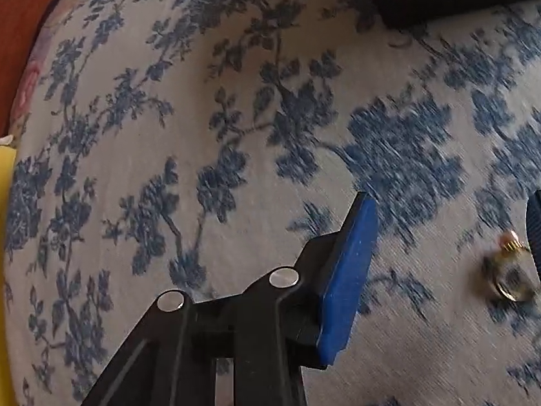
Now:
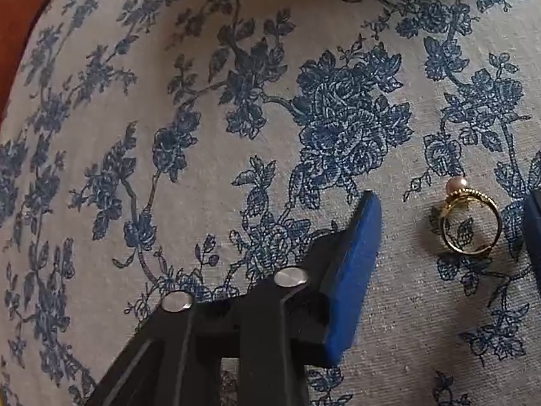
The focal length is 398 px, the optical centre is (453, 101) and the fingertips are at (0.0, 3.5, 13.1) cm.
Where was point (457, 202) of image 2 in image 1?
[507, 253]
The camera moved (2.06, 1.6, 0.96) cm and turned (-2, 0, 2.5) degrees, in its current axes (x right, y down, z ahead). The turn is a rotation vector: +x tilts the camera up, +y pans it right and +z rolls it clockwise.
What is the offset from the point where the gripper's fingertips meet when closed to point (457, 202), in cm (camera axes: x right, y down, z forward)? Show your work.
In image 1: (507, 253)
Lens distortion: small
Without the rotation = (507, 253) rotated by (2, 0, -2.5) degrees = (513, 235)
Shift in x = 513 - 457 = 56 px
Pixels from centre = 513 - 453 = 60 px
Depth = (focal length * move right - pixels from centre * move ahead) / shift = (398 * 2.06 - 60 * 0.96) / 56 = (819.88 - 57.6) / 56 = 762.28 / 56 = 13.6 cm
Right of the camera = (x - centre x) * depth / focal length = (457 - 453) * 13.6 / 398 = 0.1 cm
Down from the camera = (y - centre y) * depth / focal length = (202 - 101) * 13.6 / 398 = 3.5 cm
From the fingertips = (right, down, depth) - fingertips = (0.1, 3.5, 13.6) - (0.0, 3.5, 13.1) = (0.1, 0.0, 0.5) cm
Would closing now pinch that exact spot? maybe
